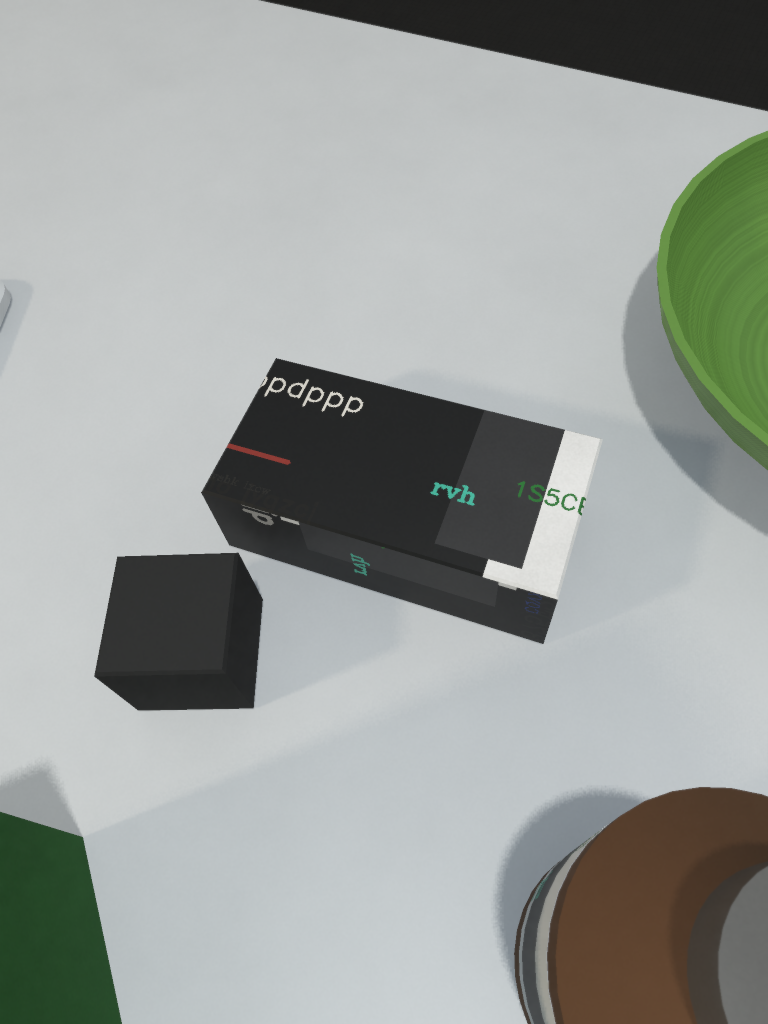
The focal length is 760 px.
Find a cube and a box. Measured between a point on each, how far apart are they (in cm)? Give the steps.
Cube: pixel (181, 632), depth ≈ 20.1 cm
Box: pixel (406, 495), depth ≈ 21.6 cm
Gap in the image plane ≈ 7.0 cm
Depth gap = 21.6 - 20.1 = 1.5 cm
Total distance = √(gap in the image plane² + depth gap²) = √(7.0² + 1.5²) = 7.2 cm
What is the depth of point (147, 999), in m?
0.190
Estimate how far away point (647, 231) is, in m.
0.312
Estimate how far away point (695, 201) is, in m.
0.263
